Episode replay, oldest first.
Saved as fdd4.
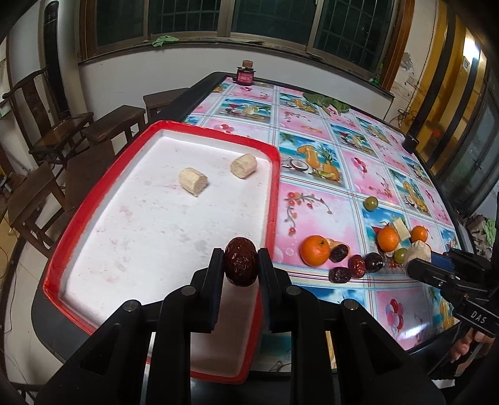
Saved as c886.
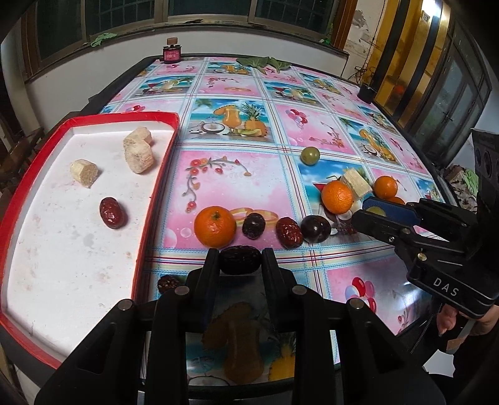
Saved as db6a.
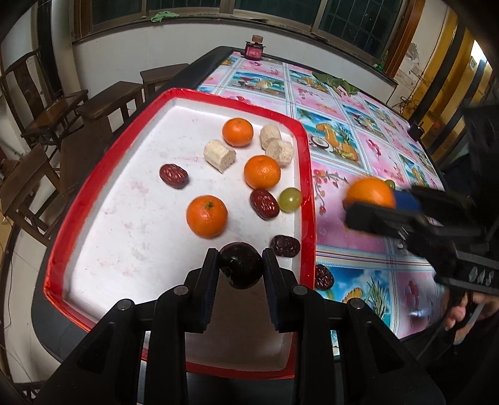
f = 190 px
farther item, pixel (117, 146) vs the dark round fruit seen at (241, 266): pixel (117, 146)
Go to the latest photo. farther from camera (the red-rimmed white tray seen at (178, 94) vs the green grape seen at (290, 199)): the red-rimmed white tray
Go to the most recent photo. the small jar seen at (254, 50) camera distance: 0.459 m
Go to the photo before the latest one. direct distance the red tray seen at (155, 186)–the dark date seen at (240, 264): 0.097 m
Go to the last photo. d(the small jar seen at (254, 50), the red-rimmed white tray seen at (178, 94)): 0.413 m
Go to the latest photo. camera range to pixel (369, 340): 0.043 m
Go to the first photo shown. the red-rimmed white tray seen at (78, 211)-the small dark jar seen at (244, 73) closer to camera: the red-rimmed white tray
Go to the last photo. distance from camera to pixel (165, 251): 0.148 m
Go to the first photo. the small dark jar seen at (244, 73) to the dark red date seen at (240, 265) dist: 0.624 m
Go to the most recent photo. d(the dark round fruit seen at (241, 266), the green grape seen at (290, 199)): 0.098 m
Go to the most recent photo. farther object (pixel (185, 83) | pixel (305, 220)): pixel (185, 83)
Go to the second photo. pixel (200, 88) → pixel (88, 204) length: 0.308 m
